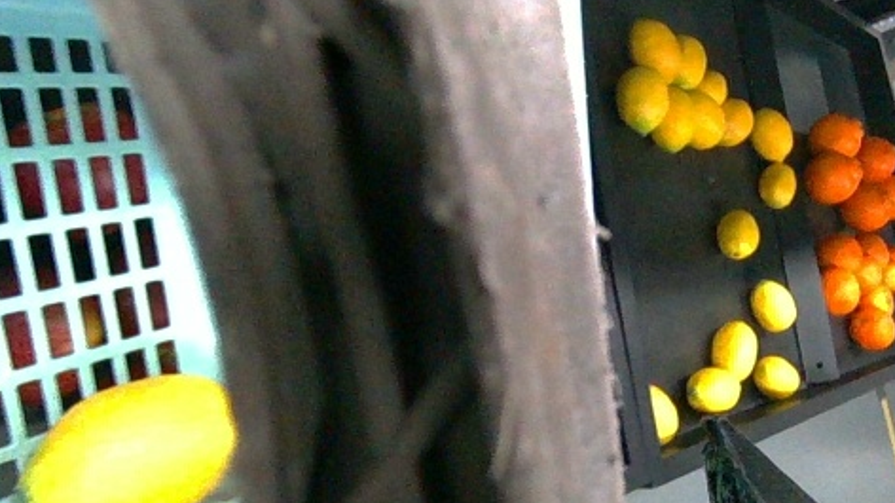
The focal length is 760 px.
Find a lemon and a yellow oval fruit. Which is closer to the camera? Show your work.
Lemon: at (736, 228), depth ≈ 94.9 cm
Yellow oval fruit: at (137, 450), depth ≈ 27.3 cm
Compare the depths: 27.3 < 94.9
Closer to the camera: yellow oval fruit
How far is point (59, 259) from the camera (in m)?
0.300
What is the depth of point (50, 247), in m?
0.299
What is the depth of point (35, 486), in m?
0.262
